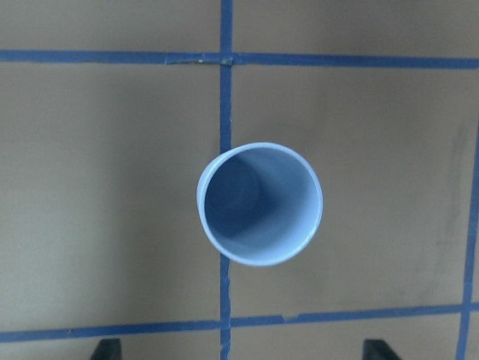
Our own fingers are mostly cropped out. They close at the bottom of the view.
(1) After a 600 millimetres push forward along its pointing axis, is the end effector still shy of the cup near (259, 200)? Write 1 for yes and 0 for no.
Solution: 0
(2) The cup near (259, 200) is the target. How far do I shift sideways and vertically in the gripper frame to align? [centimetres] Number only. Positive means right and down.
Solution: [+3.7, -3.8]
